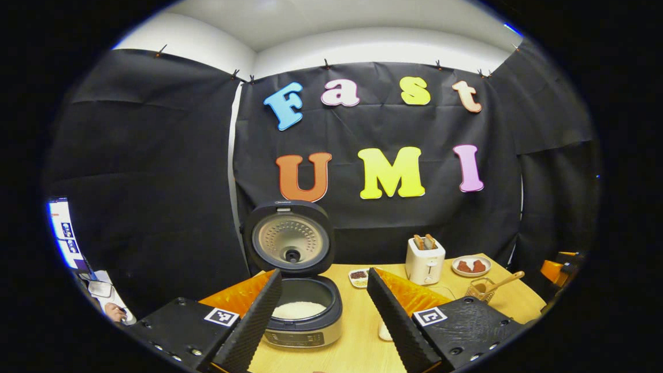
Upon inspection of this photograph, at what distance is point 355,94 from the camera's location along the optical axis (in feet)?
3.017

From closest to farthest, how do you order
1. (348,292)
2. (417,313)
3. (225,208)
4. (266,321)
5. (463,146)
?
(417,313) → (266,321) → (348,292) → (463,146) → (225,208)

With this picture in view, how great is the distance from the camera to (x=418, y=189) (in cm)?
85.9

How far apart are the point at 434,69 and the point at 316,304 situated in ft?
4.933

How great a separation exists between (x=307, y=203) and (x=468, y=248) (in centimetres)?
92.0

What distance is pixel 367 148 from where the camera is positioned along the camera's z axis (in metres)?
0.911

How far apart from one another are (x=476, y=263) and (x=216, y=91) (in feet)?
5.534

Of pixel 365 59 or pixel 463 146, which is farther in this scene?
pixel 365 59

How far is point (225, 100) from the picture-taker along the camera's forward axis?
88.2 centimetres

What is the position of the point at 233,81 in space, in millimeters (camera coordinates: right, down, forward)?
(-646, -804, 911)

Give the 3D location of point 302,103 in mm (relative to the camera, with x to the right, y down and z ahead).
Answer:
(-167, -552, 969)

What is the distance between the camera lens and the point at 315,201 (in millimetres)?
941

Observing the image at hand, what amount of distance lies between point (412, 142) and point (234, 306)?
0.986 metres

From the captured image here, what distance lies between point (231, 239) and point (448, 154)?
4.302 feet

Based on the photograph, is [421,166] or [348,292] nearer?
[348,292]

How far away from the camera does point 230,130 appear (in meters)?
1.001

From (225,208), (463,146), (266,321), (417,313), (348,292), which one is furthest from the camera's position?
(225,208)

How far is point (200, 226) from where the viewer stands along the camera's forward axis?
747 mm

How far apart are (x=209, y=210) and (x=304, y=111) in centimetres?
80.6

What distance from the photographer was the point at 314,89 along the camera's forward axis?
0.961 meters

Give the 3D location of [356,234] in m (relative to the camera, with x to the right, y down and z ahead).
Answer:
(0.129, 0.275, 0.898)

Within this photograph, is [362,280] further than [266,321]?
Yes

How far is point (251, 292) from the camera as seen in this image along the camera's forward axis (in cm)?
9.7
